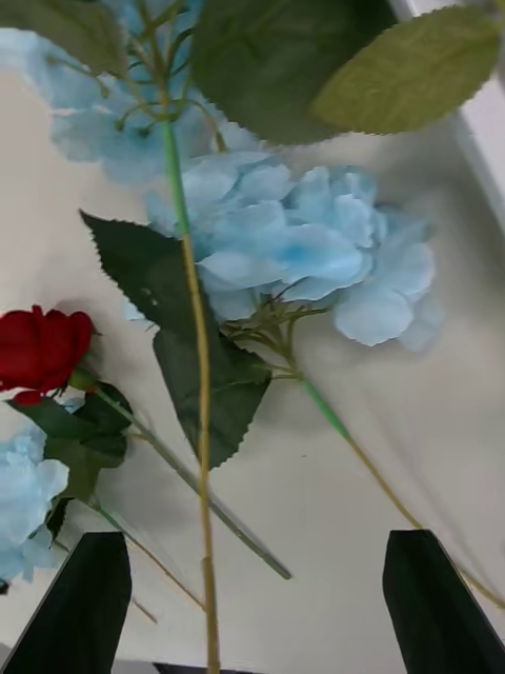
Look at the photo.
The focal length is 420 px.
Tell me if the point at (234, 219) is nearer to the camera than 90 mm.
no
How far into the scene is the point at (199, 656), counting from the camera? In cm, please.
It's 49.5 cm away.
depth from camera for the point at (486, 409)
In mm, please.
Close to 212 mm.
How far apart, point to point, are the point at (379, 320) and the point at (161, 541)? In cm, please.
About 36.7 cm apart.
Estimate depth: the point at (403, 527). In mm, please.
Its depth is about 268 mm.
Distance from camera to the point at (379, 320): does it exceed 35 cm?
no
